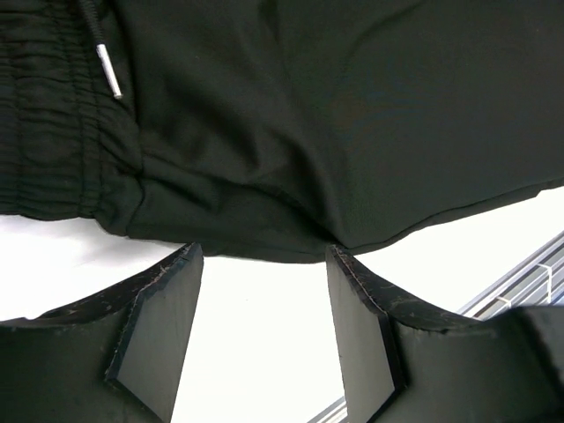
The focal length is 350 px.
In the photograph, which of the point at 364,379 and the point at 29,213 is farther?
the point at 29,213

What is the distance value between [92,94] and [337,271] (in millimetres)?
130

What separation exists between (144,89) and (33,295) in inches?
4.38

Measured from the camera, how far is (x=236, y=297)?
22.0cm

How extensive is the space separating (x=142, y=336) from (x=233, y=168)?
11.2 cm

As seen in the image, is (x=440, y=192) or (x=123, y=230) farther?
(x=440, y=192)

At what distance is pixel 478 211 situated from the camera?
0.32 meters

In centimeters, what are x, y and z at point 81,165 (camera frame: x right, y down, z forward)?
(-8.5, -2.2, 15.1)

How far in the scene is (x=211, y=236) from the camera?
189mm

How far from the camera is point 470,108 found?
28.0cm

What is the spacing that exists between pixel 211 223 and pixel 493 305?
0.37 m

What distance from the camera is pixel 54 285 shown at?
0.549 feet

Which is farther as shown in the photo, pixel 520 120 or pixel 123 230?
pixel 520 120

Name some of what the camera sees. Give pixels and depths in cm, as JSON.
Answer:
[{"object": "elastic waistband", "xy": [49, 132], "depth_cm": 14.3}]

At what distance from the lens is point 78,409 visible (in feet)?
0.21

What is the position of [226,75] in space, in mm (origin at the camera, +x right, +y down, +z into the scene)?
(-24, -68, 168)

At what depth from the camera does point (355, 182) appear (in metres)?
0.24

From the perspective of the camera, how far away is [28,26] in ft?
0.45
